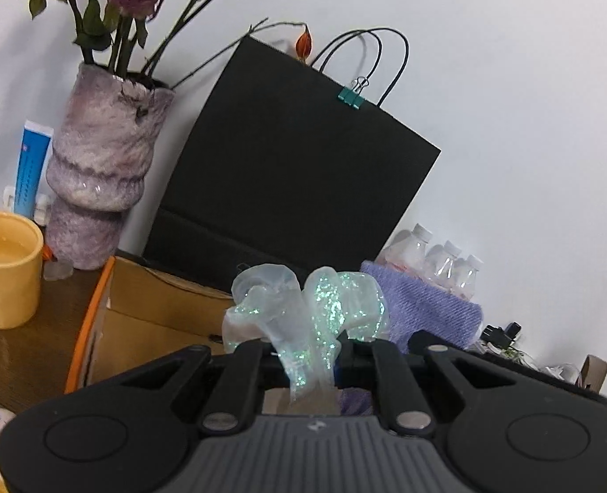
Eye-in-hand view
Input: For my depth test, please say which of the surface at <48, 177> and the surface at <59, 369> is the farther object.
Output: The surface at <48, 177>, I'd say.
Input: How much distance lies between the surface at <48, 177> and the surface at <391, 44>, point to point in centimeters? Round it.
Output: Approximately 47 cm.
Input: If I drew a straight line from the surface at <489, 275> to the surface at <126, 256>, how long would it be in centimeters? Round it.
Output: Around 67 cm, point to point.
Input: Work out how far the surface at <126, 256> is from the camera's viewpoint. [centimeters] Round it.
Output: It's 43 cm away.
Input: Q: distance between the surface at <244, 208> and the surface at <59, 369> in centimeters? Round it.
Output: approx 25 cm
Input: Pick the farther one: the surface at <288, 348> or the surface at <391, 44>.
Output: The surface at <391, 44> is more distant.
Input: What's the depth to the surface at <489, 275> in centimeters? Round it.
Output: 61 cm, roughly.
Input: What's the camera's distance to the surface at <244, 208> in centimeters? Round it.
Output: The camera is 34 cm from the surface at <244, 208>.
